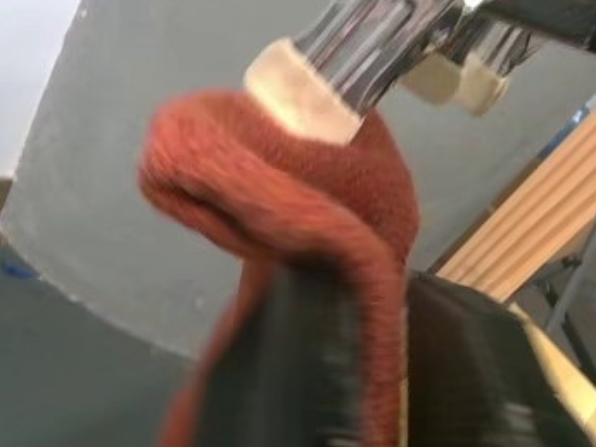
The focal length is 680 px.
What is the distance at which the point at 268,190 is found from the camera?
7.5cm

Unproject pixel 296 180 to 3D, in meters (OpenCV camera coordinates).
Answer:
(0.000, -0.005, 0.080)

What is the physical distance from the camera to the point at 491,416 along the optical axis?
2.63 inches

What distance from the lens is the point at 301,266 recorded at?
0.242 ft

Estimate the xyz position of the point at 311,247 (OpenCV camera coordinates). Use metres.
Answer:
(0.001, 0.003, 0.073)

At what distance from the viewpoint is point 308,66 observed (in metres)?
0.09

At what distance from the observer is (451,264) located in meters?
0.65

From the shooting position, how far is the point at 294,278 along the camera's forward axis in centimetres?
7.3

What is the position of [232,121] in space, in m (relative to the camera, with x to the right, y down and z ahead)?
(-0.008, -0.012, 0.083)

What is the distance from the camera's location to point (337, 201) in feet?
0.27

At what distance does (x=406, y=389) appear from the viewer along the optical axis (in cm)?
7.6

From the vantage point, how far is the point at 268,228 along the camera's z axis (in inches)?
2.91
